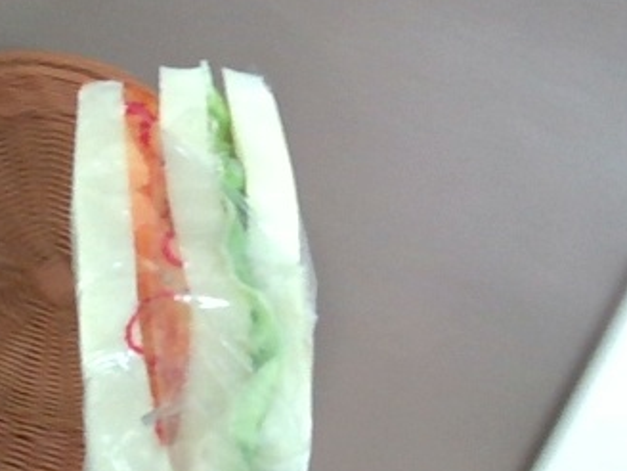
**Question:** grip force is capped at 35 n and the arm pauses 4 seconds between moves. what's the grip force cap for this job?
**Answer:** the grip force is capped at 35 n.

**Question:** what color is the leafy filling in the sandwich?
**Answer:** light green

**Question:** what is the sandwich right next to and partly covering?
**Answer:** a brown woven basket

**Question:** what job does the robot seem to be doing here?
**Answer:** it looks like it's moving a wrapped sandwich into or out of a basket.

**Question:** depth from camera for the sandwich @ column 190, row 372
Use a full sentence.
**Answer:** The depth of the sandwich @ column 190, row 372 is 5.1 inches.

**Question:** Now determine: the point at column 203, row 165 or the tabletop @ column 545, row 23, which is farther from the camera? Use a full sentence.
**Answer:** In this photo, of the point at column 203, row 165 and the tabletop @ column 545, row 23, the more distant one is the tabletop @ column 545, row 23.

